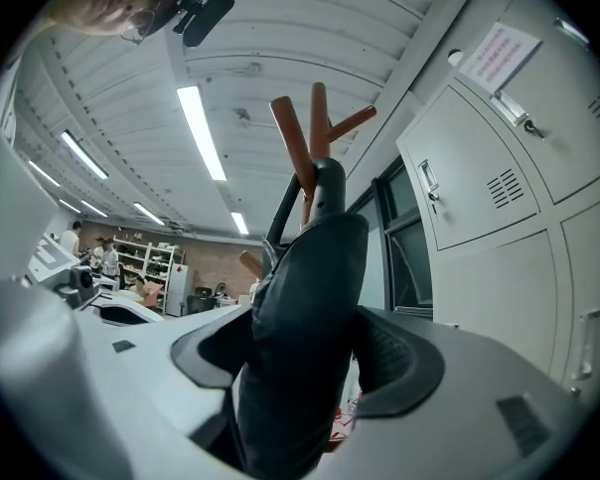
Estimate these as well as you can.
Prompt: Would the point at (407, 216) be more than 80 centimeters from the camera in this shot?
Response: yep

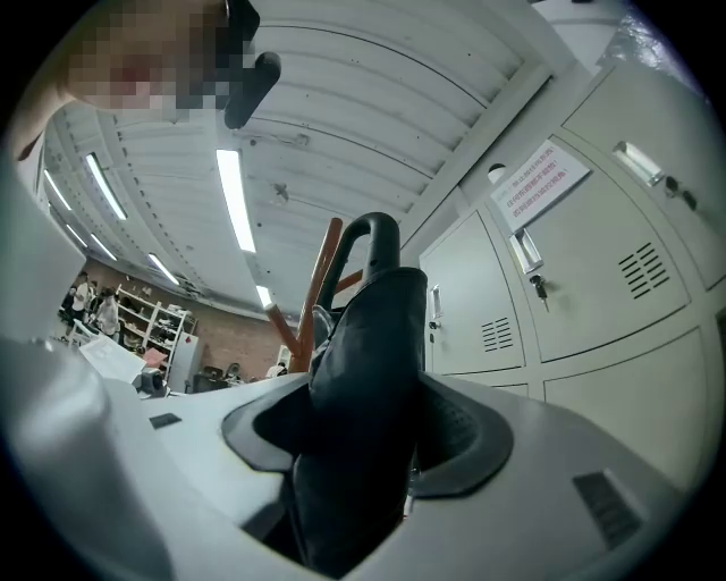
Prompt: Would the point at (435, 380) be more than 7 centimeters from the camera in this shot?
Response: yep

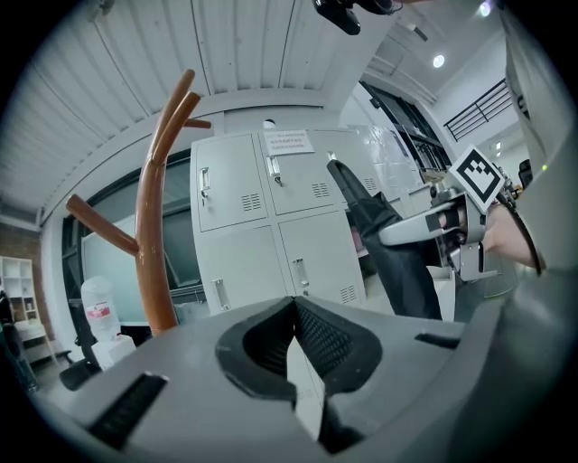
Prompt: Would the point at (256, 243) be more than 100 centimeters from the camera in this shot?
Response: nope

